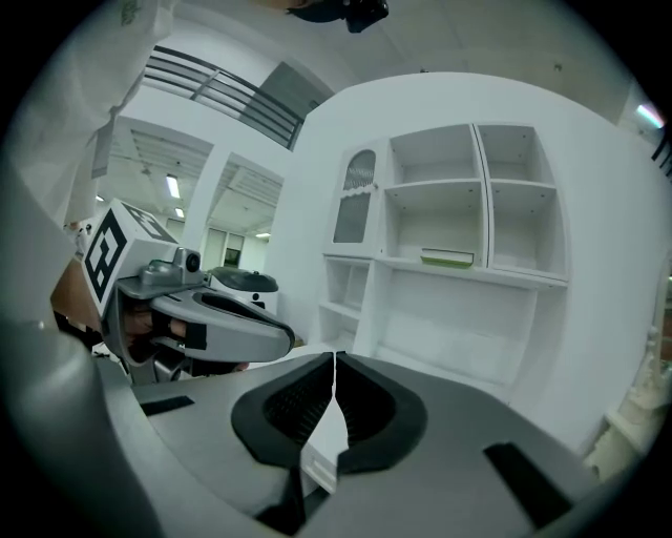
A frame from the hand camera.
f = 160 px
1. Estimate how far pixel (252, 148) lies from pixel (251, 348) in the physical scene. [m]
2.472
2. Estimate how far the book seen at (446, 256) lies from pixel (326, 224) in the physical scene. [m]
0.997
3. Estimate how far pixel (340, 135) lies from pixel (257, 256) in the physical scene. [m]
4.689
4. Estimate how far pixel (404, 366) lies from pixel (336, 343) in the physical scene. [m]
0.393
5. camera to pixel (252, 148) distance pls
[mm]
1642
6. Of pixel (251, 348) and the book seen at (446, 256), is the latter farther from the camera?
Yep.
